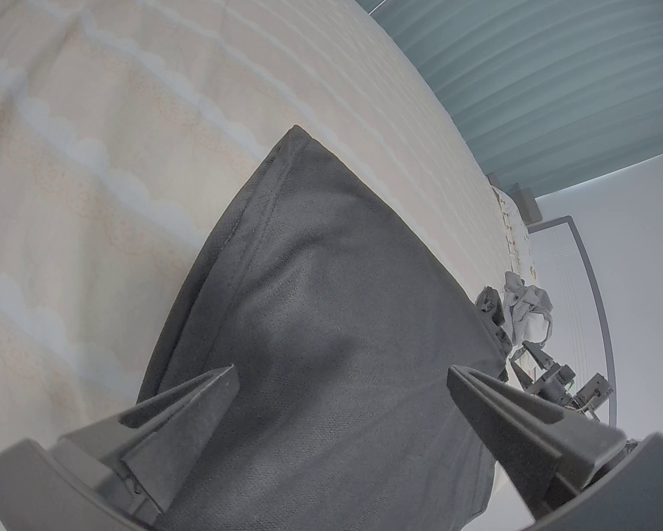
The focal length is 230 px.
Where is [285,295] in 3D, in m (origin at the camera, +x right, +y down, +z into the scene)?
(-0.027, 0.017, 0.132)

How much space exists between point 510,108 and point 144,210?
5.612ft

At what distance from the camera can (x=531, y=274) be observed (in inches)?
32.84

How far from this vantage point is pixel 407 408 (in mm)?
176

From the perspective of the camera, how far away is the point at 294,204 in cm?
15.1

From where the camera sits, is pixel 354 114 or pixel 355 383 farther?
pixel 354 114

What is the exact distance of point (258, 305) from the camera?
12.0 centimetres

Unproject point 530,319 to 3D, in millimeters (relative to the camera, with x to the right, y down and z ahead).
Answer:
(568, 157, 504)

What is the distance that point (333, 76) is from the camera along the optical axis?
241 millimetres

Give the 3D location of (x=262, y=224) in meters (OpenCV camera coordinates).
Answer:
(-0.042, -0.024, 0.132)

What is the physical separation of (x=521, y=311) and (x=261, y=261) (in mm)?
699

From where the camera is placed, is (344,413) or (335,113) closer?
(344,413)

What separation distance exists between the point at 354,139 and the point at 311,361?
224mm

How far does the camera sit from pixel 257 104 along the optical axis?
0.15 meters

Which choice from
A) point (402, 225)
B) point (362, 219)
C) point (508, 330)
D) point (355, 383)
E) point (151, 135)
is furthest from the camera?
point (508, 330)

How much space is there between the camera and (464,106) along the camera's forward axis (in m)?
1.05

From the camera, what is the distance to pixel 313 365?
13.3 cm

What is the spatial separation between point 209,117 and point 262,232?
0.09 metres

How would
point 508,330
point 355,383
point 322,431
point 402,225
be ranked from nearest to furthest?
point 322,431
point 355,383
point 402,225
point 508,330

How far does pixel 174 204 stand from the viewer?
10.2 cm

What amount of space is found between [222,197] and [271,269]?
51 millimetres

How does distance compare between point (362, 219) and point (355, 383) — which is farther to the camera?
point (362, 219)

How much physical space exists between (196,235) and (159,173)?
4.1cm
